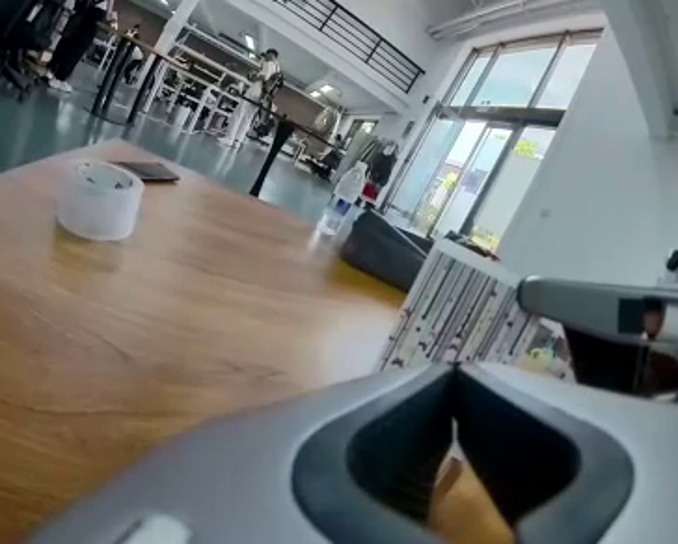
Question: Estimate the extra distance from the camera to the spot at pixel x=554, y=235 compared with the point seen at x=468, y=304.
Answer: 204.9 centimeters

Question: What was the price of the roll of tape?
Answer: The photo does not reveal its price.

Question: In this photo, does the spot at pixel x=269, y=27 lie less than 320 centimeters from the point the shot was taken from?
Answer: no

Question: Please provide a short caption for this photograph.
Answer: A gripper is positioned over a wooden table in a bright, spacious workspace.

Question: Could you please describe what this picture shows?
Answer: The picture shows a tilted view past a gripper of a wooden table holding a roll of clear tape, a flat dark item, a plastic bottle and a patterned striped object, with a large room, a railed upper level and tall windows behind.

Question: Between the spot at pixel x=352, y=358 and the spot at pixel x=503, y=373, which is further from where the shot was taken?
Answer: the spot at pixel x=352, y=358

